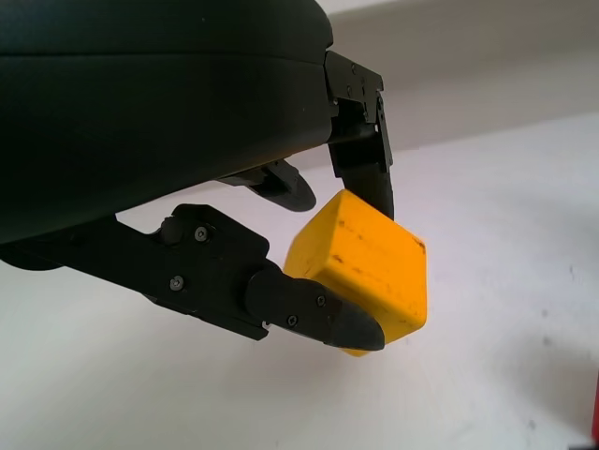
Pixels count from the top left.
Give me the range from the camera to the spot at pixel 168,350. Measure in cm. Format: JSON
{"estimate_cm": 24.0}
Give me the range from the camera to the spot at pixel 552,294. Measure in cm. Format: JSON
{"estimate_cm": 21.2}
Give me the range from the camera to the spot at pixel 477,130. Measure in cm. Format: JSON
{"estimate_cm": 52.8}
Give me the range from the camera to the spot at pixel 570,81. Measure in cm. Format: JSON
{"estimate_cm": 51.6}
Give me the range from the camera to the spot at pixel 582,210. Measure in cm. Format: JSON
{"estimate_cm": 28.3}
Give me the range from the camera to the spot at pixel 460,221. Measure in cm. Format: JSON
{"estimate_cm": 31.2}
